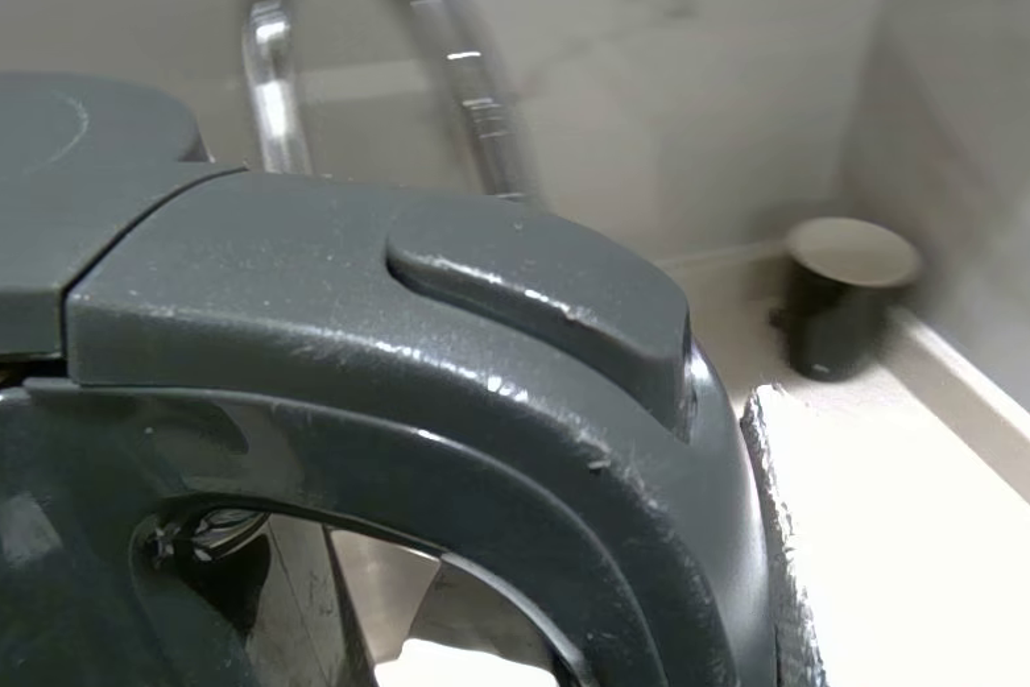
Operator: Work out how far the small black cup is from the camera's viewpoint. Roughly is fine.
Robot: 24 inches.
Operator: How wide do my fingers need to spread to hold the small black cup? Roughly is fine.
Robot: 3 inches, roughly.
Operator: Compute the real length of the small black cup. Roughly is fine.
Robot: 5 inches or so.
